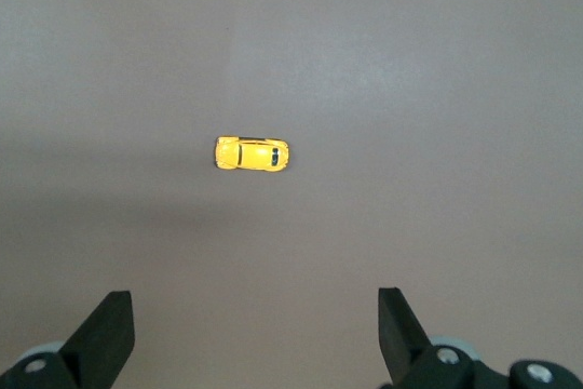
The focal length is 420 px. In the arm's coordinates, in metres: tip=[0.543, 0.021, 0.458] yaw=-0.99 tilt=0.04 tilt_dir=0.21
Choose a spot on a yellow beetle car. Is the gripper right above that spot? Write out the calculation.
Yellow beetle car: at (266, 155)
Spot straight below the gripper: (269, 162)
Gap right in the picture ≈ -0.005 m
Gap up in the picture ≈ 0.011 m
Picture right, in the arm's axes = (cos(yaw), sin(yaw)) = (cos(-0.99), sin(-0.99)) = (0.549, -0.836)
Picture up, in the arm's axes = (-sin(yaw), cos(yaw)) = (0.836, 0.549)
Move = gap right * picture right + gap up * picture up = -0.005 * (0.549, -0.836) + 0.011 * (0.836, 0.549) = (0.006, 0.010) m
Goal = tip + move = (0.543, 0.021) + (0.006, 0.010) = (0.549, 0.031) m
Distance to move = sqrt(0.006^2 + 0.010^2) = 0.012 m
Lined up (within 0.02 m)? 0.012 < 0.02, so yes
